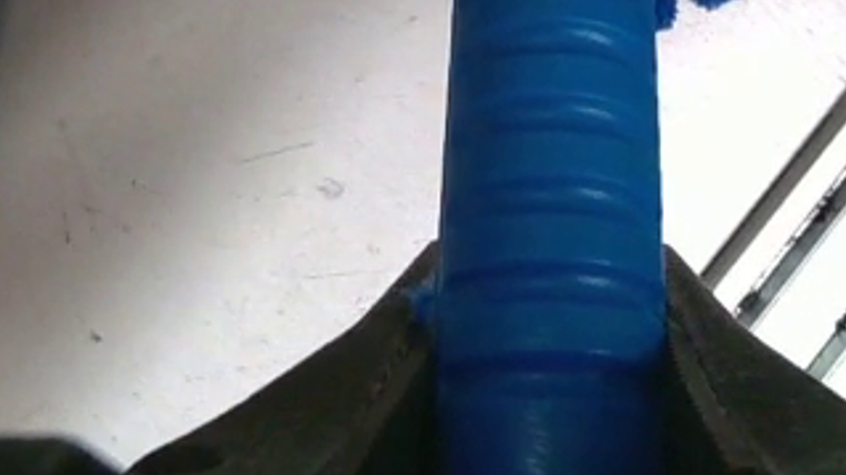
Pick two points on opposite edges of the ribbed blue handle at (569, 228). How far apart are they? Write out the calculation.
Actual size: about 2.5 cm
Edge pixels: (441, 228), (659, 228)
Size in the image = 659 - 441 = 218 px
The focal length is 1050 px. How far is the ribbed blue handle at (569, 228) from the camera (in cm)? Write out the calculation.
Distance from the camera = focal length * actual size / size in the image = 1050 * 2.5 / 218 = 12.0 cm
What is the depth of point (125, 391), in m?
0.281
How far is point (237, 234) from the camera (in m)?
0.287
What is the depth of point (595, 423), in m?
0.107
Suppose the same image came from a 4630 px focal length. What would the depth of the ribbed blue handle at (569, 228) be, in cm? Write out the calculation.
Distance from the camera = focal length * actual size / size in the image = 4630 * 2.5 / 218 = 53.1 cm
